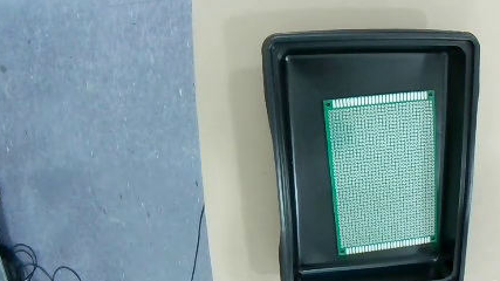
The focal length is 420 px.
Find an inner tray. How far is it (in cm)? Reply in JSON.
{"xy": [312, 67], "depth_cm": 27.2}
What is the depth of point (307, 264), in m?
0.32
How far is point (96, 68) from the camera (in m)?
1.04
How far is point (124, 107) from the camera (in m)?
1.09
